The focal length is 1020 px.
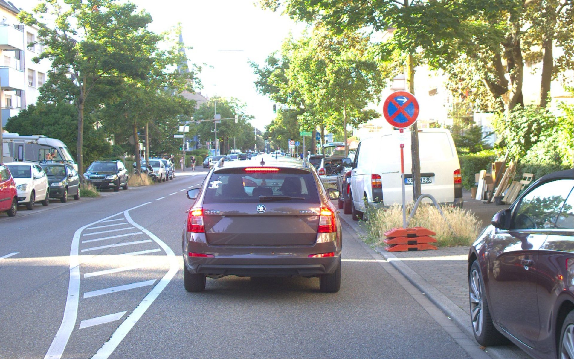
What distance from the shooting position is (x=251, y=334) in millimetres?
8734

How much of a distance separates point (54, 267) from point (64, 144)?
45245 millimetres

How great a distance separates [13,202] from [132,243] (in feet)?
36.2

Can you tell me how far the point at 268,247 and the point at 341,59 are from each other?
1977cm

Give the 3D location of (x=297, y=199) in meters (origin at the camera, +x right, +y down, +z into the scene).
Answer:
(0.13, 0.24, 10.26)

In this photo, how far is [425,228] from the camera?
54.4ft

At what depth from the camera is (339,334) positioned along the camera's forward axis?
8860 millimetres

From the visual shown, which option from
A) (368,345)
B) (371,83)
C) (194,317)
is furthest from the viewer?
(371,83)

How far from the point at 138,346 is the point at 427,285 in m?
4.81

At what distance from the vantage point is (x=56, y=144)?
2295 inches

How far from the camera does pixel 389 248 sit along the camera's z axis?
16.8 metres

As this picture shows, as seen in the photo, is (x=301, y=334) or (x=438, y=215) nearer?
(x=301, y=334)

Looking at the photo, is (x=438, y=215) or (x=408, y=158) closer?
(x=438, y=215)

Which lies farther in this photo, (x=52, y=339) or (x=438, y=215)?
(x=438, y=215)

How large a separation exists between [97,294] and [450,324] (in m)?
4.06

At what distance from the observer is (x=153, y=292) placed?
11.4 m

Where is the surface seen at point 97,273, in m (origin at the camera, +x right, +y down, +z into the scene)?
(-2.41, 1.25, 13.21)

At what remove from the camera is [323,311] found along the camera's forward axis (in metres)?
10.2

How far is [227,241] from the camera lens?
10249 mm

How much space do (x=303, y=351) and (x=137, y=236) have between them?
38.3 feet

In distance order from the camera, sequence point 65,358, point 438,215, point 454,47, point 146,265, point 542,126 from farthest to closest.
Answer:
point 542,126
point 454,47
point 438,215
point 146,265
point 65,358

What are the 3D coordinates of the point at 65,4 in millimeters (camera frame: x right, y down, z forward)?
(-8881, -6872, 41341)

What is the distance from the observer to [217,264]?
33.5ft
